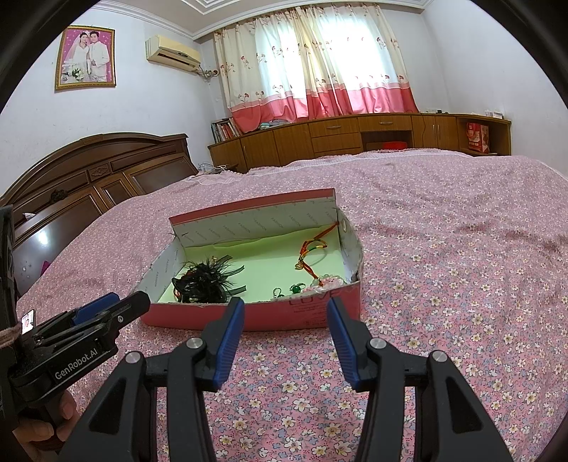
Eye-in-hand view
The surface at (323, 272) vs the surface at (288, 104): is the first one nearer the camera?
a. Yes
b. No
=> a
What depth does the camera see the surface at (370, 174) at?
a. 70 centimeters
b. 49 centimeters
=> b
How far off is the surface at (333, 144) from whoever took this picture?
a. 399 centimeters
b. 50 centimeters
c. 100 centimeters
d. 200 centimeters
=> d
Depth to the surface at (140, 226), please.
a. 91 centimeters
b. 61 centimeters
=> b
whats closer to the camera the surface at (351, 159) or the surface at (191, 316)
a. the surface at (191, 316)
b. the surface at (351, 159)
=> a
